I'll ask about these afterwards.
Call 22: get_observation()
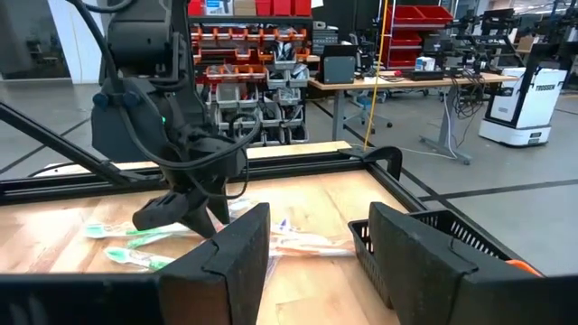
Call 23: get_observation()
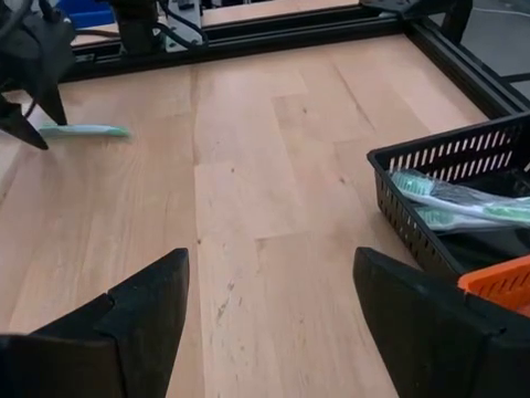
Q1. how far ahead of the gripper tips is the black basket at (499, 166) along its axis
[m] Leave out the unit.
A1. 0.193

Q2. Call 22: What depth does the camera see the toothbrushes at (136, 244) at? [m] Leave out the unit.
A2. 0.421

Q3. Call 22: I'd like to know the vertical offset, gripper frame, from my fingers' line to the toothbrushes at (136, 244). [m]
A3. 0.201 down

